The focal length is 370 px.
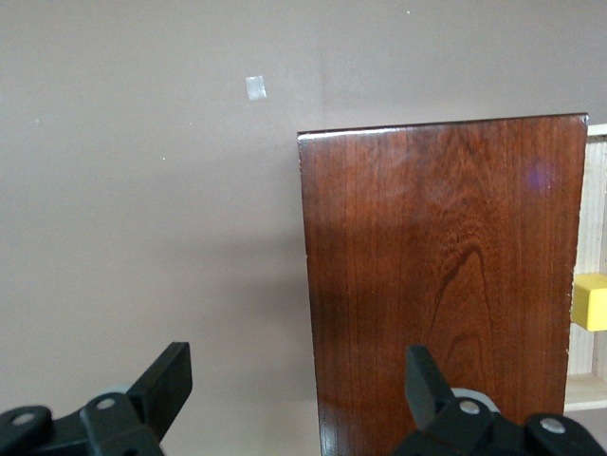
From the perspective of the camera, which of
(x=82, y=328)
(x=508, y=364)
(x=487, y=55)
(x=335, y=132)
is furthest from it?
(x=82, y=328)

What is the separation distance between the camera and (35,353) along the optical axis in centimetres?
59.9

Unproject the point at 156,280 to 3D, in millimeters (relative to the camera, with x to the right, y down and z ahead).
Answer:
(-235, 76, 573)

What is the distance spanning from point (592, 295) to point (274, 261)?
0.40 metres

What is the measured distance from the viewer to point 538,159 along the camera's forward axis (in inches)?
12.84

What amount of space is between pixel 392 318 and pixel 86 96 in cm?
50.9

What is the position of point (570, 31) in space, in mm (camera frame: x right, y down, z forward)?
(361, -273, 499)

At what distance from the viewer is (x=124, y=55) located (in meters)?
0.51

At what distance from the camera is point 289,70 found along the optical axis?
20.10 inches

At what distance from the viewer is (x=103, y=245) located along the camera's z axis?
56.2cm

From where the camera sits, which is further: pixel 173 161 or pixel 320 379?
pixel 173 161

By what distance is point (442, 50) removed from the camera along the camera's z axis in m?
0.50

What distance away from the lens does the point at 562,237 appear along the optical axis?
34.1 cm

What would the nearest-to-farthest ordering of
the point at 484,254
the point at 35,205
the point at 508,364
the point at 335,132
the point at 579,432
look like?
the point at 579,432 < the point at 335,132 < the point at 484,254 < the point at 508,364 < the point at 35,205

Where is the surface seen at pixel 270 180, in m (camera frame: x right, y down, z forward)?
(-0.052, -0.076, 0.541)

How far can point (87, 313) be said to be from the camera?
58.5 cm

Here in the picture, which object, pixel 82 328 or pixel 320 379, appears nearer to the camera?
pixel 320 379

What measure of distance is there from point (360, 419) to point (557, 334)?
0.21 metres

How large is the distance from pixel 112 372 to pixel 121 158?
0.35 meters

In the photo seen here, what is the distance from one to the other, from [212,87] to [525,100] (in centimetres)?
44.3

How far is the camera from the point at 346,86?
20.26 inches

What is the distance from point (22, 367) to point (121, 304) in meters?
0.21

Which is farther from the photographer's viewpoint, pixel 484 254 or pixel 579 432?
pixel 484 254
